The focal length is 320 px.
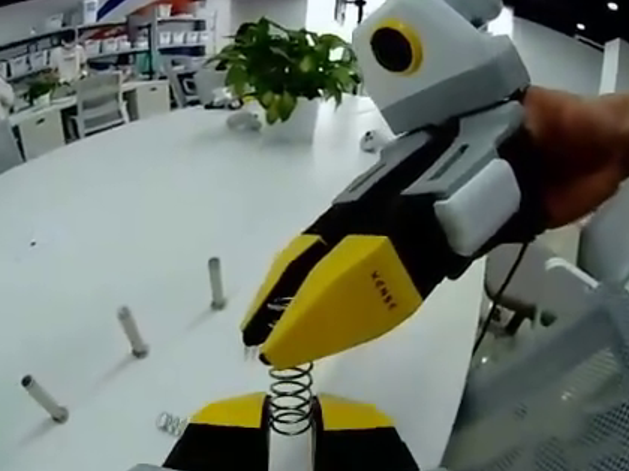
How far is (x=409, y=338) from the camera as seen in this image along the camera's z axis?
0.30 meters

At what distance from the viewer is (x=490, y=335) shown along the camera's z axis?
1168 mm

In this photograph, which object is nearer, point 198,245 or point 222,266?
point 222,266

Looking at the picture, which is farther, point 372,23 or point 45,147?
point 45,147

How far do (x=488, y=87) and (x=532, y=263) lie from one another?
3.586 feet

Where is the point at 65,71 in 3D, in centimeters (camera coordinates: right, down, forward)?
(-313.1, -218.4, 269.1)

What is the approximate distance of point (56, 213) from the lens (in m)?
0.44

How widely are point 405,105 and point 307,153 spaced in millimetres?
633

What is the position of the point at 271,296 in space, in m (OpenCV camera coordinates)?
(-0.015, 0.022, 0.110)

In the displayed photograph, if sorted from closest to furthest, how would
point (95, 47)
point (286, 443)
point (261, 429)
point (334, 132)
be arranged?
point (261, 429) → point (286, 443) → point (334, 132) → point (95, 47)

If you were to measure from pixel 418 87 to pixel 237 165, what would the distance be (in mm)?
573

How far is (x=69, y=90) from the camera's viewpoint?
2352 millimetres

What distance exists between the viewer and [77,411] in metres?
0.18

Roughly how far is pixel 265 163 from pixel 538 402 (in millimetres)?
636

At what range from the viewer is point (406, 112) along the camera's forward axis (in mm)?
147

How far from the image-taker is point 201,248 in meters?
0.39

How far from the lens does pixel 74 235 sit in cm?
38.8

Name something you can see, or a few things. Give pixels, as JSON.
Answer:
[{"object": "spring", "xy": [292, 393]}]
